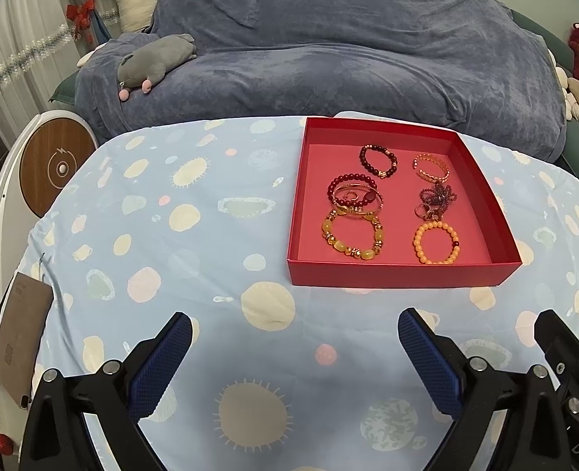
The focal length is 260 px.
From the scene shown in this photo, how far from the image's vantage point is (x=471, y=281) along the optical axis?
0.694ft

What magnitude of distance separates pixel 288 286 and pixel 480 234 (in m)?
0.247

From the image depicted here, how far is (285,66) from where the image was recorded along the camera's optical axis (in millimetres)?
762

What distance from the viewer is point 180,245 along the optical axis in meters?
0.288

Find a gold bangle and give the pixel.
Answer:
(430,167)

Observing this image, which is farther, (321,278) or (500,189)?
(500,189)

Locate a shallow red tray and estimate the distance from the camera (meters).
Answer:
(401,275), 0.209 meters

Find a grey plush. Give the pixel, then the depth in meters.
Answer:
(155,60), 0.777 meters

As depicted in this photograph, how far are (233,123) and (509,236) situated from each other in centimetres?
47.3

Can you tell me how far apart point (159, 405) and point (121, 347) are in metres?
0.079

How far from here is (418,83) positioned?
0.677m

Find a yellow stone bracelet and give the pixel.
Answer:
(354, 235)

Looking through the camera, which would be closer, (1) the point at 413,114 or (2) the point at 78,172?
(2) the point at 78,172

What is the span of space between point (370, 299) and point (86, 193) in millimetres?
521

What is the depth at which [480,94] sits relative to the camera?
2.082 ft

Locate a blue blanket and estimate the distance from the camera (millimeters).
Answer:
(313, 50), 843 millimeters

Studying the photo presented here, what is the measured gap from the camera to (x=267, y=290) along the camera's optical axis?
0.813 feet

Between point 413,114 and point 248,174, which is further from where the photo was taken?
point 413,114

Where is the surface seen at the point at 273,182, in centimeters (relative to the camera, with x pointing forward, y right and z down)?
(33.8, -2.2, -7.1)

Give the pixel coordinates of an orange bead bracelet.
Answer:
(437, 242)

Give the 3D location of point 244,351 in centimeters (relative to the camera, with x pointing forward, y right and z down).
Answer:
(21.3, -4.1, 10.4)

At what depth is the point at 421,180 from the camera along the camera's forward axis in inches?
12.67

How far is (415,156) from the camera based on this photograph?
13.89 inches
